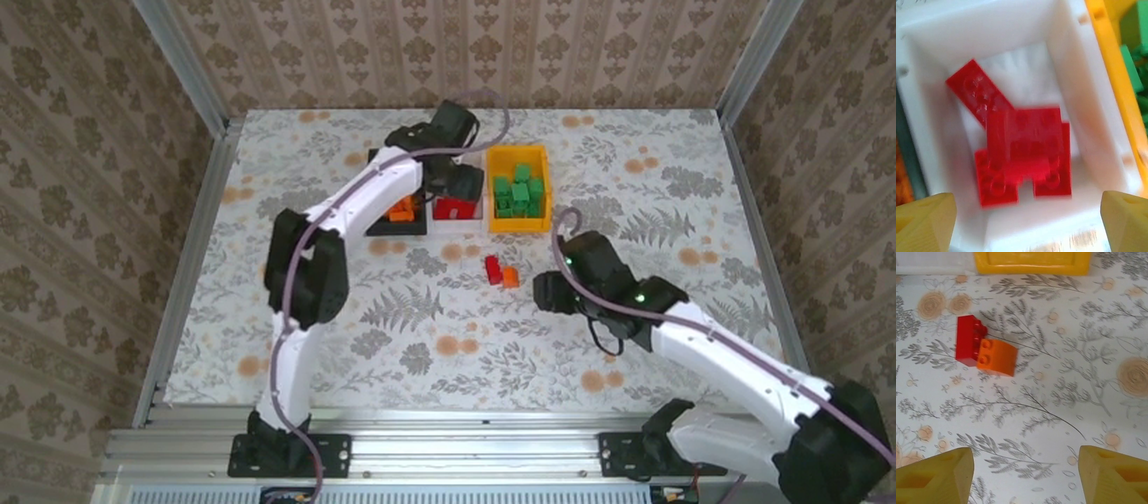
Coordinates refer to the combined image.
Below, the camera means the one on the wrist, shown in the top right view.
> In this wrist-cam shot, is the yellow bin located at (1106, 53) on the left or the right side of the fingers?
Right.
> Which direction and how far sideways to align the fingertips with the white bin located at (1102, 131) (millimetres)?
Right by 47 millimetres.
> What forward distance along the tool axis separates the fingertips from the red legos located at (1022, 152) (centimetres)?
4.6 centimetres.
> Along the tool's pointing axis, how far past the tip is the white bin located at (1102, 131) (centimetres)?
4.6 centimetres.
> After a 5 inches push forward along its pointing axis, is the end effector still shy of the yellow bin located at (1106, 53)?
No.
